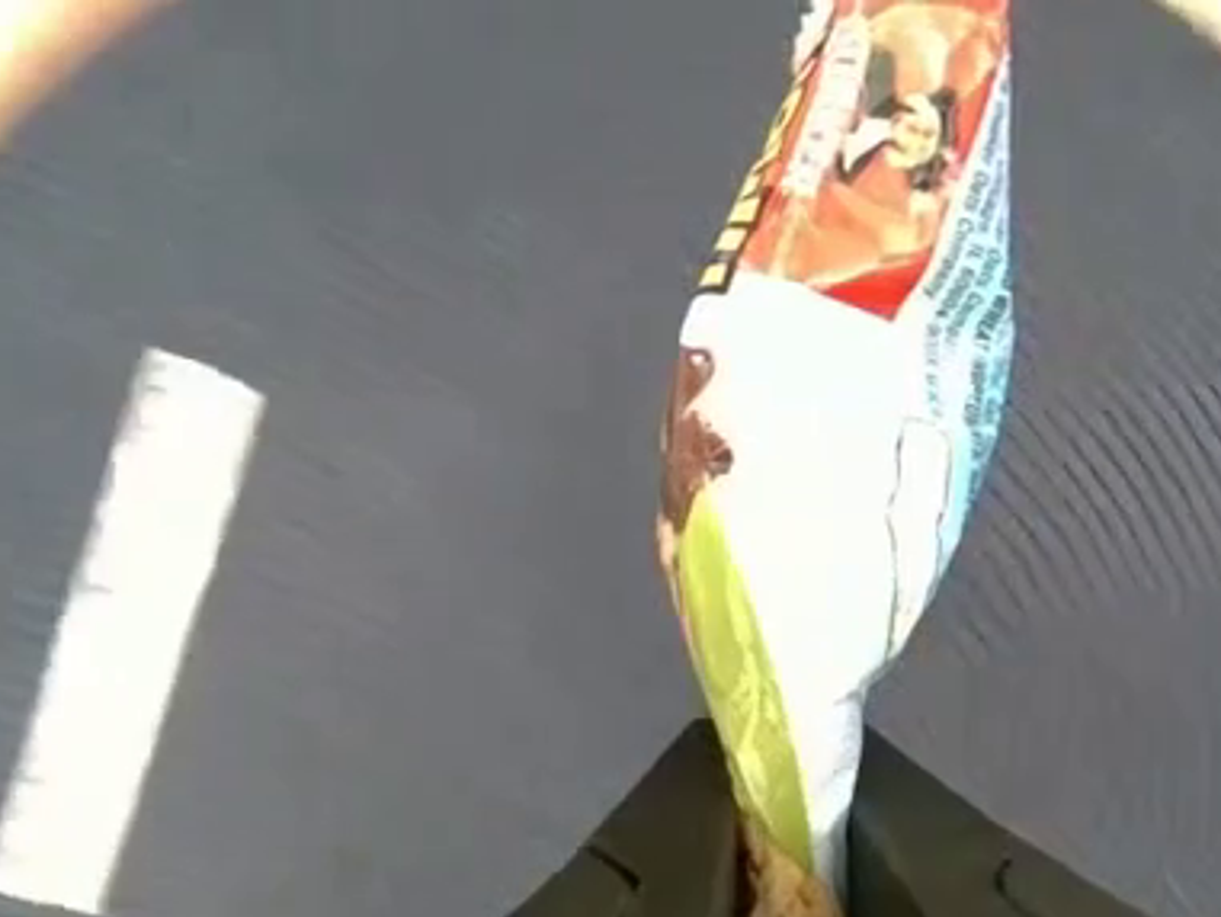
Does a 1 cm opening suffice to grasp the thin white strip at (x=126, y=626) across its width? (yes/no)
No
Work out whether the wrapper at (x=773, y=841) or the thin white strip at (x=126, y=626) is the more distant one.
The thin white strip
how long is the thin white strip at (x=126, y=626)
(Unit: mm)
95 mm
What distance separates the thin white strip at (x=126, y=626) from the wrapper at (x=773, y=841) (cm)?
14.3 cm
